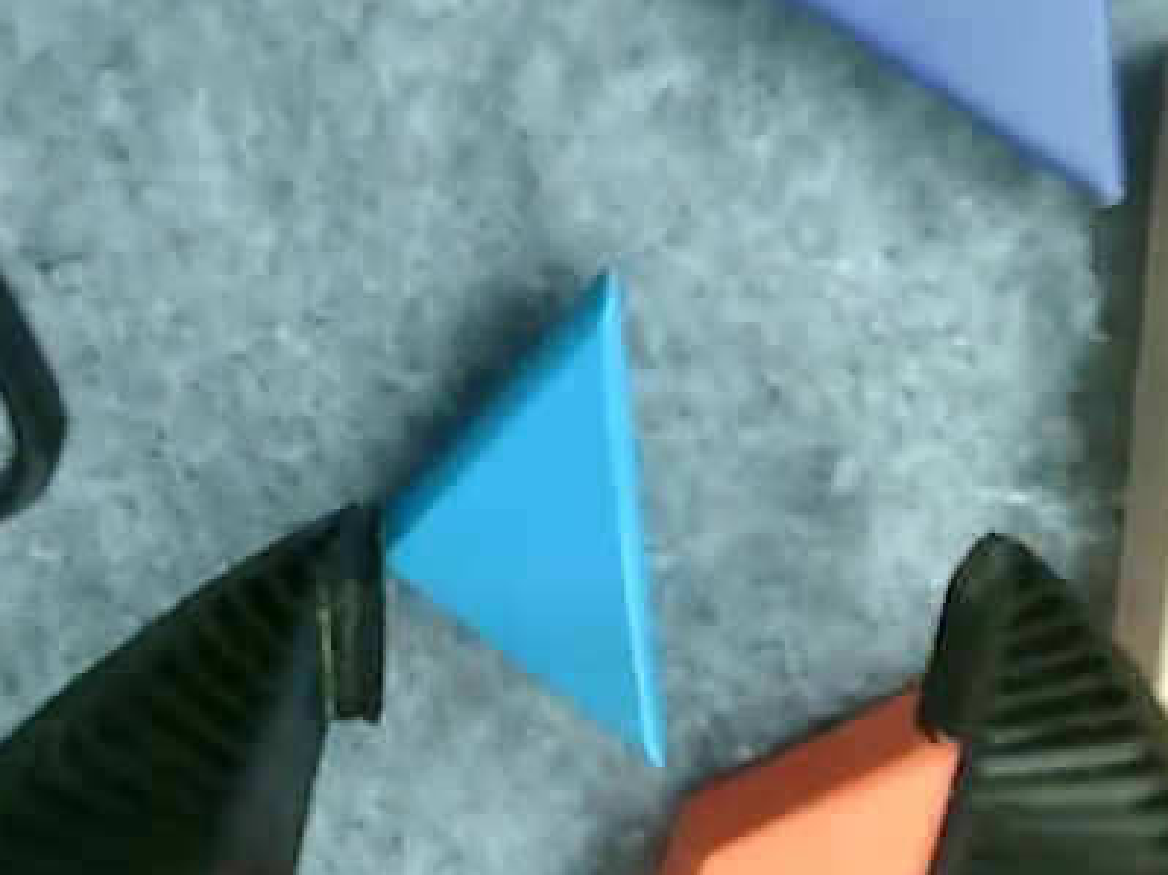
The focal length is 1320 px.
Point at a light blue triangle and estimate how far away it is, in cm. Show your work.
Position in the image: (513, 534)
Edge pixels: (394, 542), (639, 518)
Span in the image = √((639 - 394)² + (542 - 518)²) = 246 px
Real span ≈ 2.1 cm
Depth = focal length · real span / span in the image = 1320 · 2.1 / 246 = 11.3 cm
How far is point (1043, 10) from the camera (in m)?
0.100
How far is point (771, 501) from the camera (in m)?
0.124
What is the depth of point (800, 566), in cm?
12.6
